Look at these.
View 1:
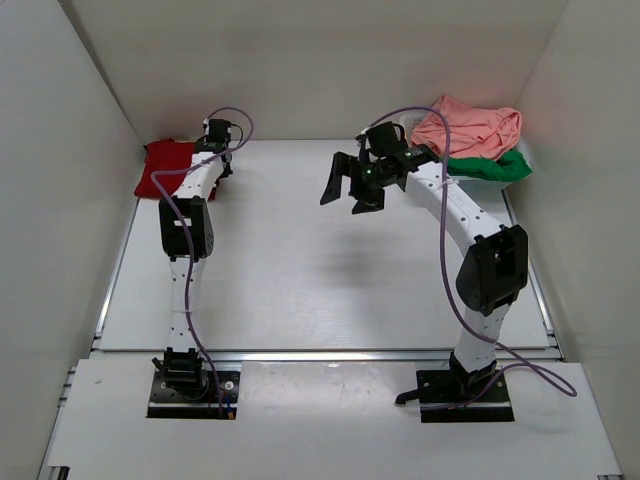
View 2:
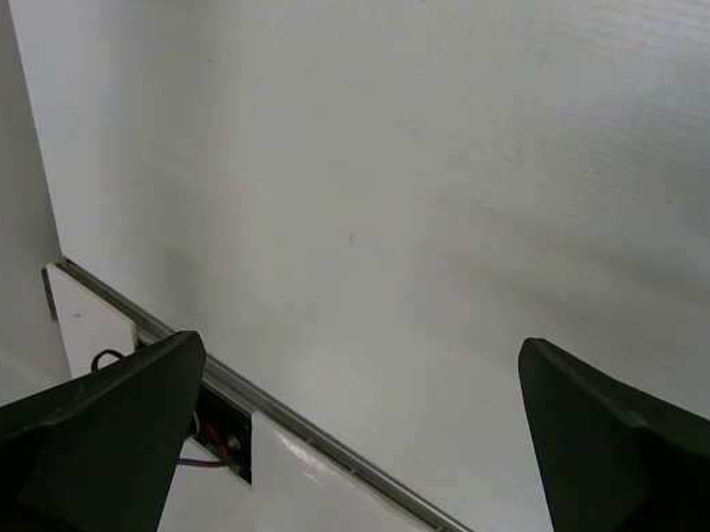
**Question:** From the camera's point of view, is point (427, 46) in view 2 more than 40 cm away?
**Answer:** No

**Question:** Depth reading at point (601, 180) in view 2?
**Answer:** 26.7 cm

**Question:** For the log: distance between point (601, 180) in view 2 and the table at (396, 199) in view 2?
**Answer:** 13.0 cm

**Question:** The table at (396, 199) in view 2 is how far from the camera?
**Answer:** 35.2 cm

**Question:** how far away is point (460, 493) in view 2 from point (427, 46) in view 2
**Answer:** 32.4 cm

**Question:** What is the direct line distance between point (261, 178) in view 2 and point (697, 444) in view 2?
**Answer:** 38.7 cm

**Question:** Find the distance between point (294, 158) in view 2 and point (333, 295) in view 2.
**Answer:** 10.9 cm

